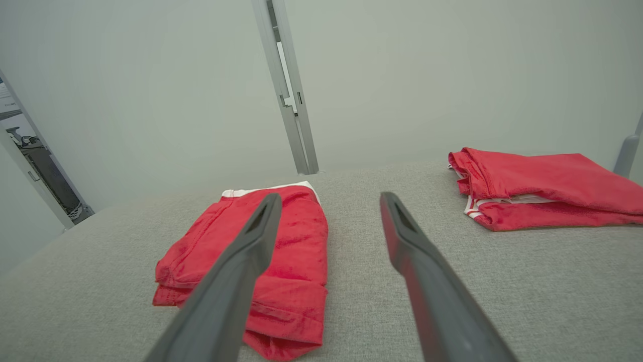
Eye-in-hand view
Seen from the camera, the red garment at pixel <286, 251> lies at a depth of 25.2 centimetres.
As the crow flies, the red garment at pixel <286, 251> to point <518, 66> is 76.2 centimetres.
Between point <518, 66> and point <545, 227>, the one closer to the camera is point <545, 227>.
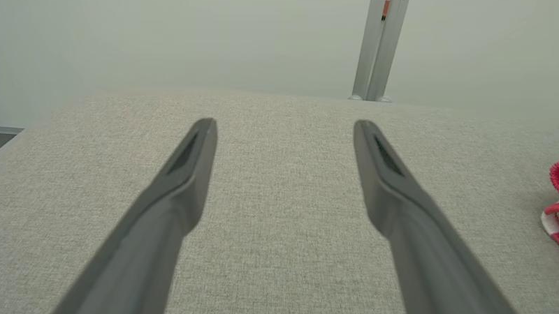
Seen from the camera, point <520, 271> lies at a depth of 25.7 centimetres.
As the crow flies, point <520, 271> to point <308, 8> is 59.0 centimetres.
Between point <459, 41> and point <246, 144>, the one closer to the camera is point <246, 144>.
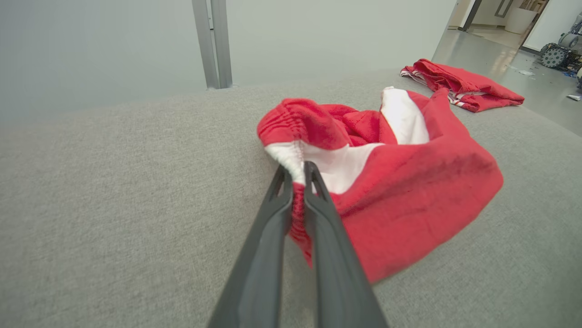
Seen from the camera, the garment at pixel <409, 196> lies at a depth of 13.0 centimetres.
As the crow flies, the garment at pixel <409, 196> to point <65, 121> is 39.6 centimetres.
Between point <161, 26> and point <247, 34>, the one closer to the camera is point <161, 26>.
